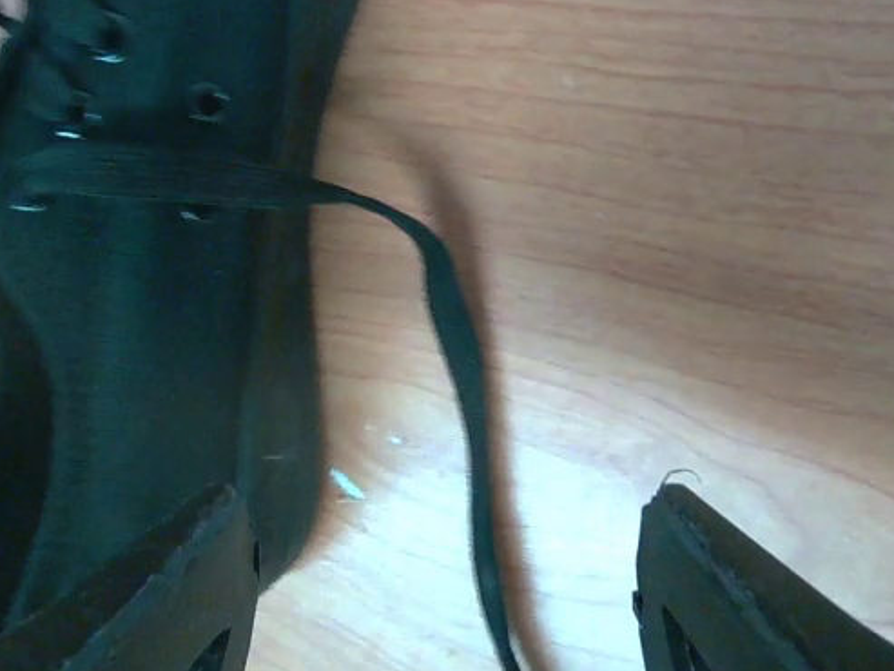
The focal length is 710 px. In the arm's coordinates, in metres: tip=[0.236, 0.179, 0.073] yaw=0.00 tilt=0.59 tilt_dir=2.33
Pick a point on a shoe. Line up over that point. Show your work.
Shoe: at (98, 189)
Where the gripper would land: (572, 417)
Offset right in the image: about -0.074 m
Offset up in the image: about 0.047 m
Image right, in the arm's axes = (cos(yaw), sin(yaw)) = (cos(0.00), sin(0.00)) = (1.000, 0.000)
Image up, in the arm's axes = (-sin(yaw), cos(yaw)) = (0.000, 1.000)
Move = offset right * image right + offset up * image up = -0.074 * (1.000, 0.000) + 0.047 * (0.000, 1.000) = (-0.074, 0.047) m
Target = tip + move = (0.236, 0.179) + (-0.074, 0.047) = (0.162, 0.226) m
Length of the move = sqrt((-0.074)^2 + 0.047^2) = 0.088 m
Lined up before the move (within 0.02 m)? 0.088 >= 0.02, so no
